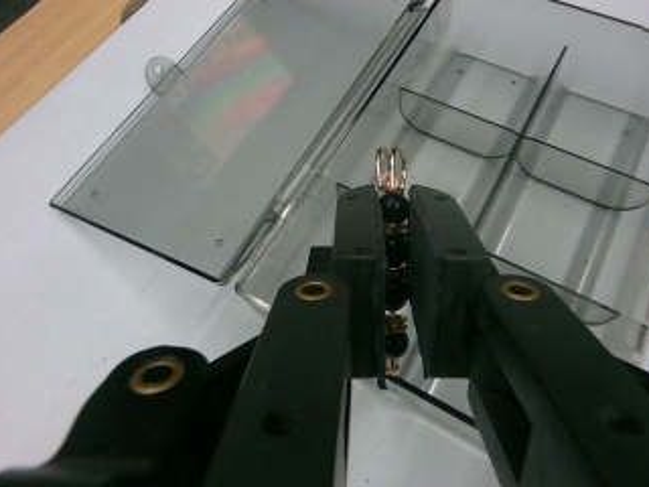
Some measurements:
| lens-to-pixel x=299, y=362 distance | 2.4 in |
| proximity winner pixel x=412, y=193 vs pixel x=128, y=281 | Pixel x=412, y=193 |
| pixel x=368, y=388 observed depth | 6.9 in |
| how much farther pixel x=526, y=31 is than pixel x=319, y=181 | 1.3 in |
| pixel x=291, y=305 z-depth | 2.9 in |
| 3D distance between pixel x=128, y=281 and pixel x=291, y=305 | 6.2 in |
